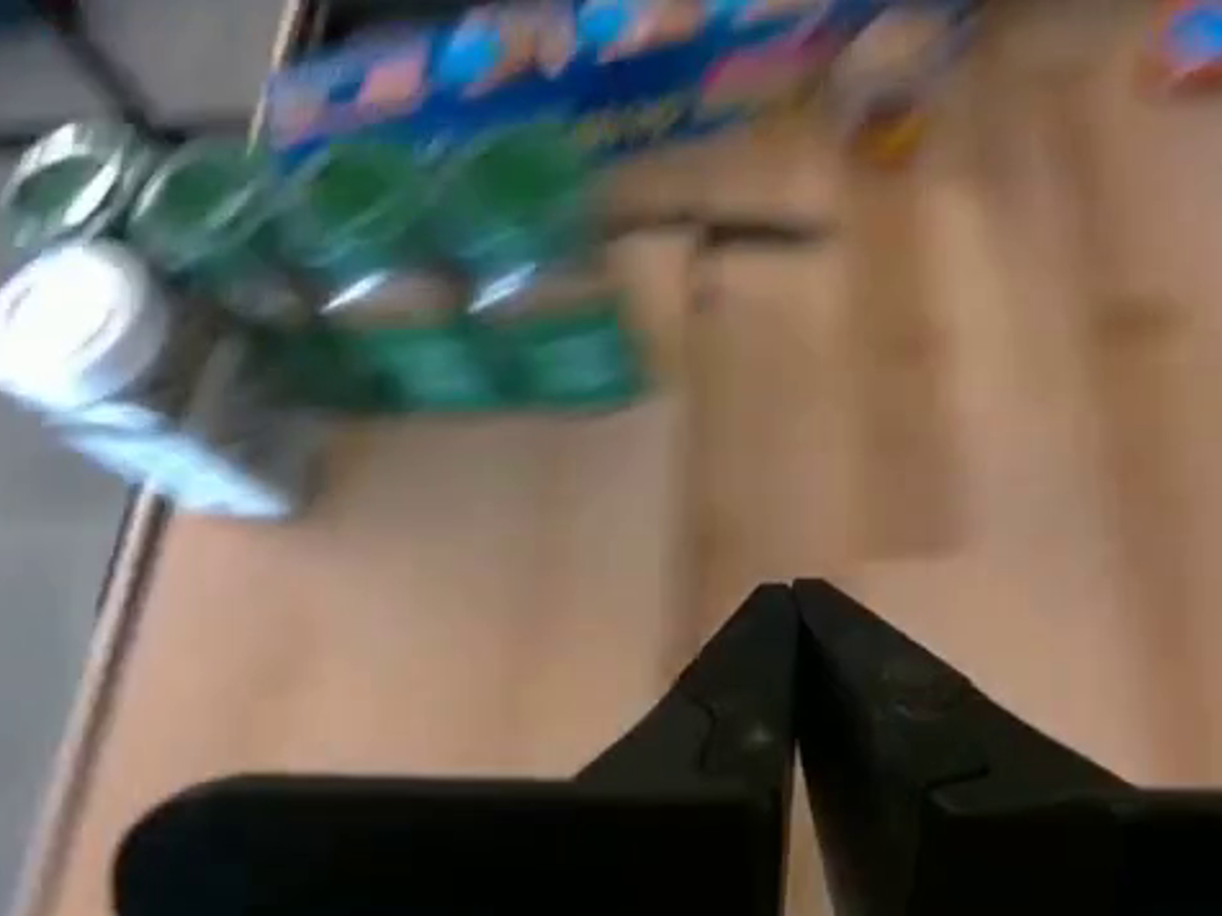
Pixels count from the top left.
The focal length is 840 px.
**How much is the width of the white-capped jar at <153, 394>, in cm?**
5.5 cm

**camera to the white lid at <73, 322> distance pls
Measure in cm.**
21.5 cm

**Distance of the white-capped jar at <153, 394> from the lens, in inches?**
9.0 in

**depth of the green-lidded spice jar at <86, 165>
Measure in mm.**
237 mm

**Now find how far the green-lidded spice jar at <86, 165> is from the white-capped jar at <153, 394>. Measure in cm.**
7.2 cm

